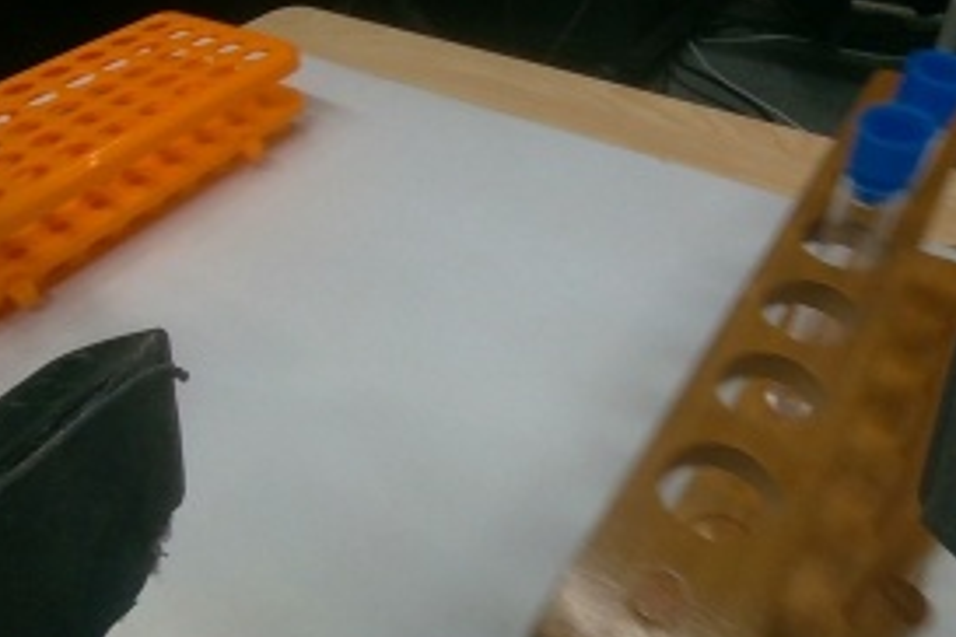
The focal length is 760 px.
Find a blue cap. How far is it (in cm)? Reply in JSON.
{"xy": [891, 134], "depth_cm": 17.4}
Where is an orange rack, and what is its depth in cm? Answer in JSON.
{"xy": [15, 180], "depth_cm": 33.7}
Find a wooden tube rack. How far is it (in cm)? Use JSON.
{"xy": [733, 614], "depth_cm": 13.1}
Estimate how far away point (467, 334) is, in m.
0.31
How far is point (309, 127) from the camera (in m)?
0.44
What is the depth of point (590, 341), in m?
0.30
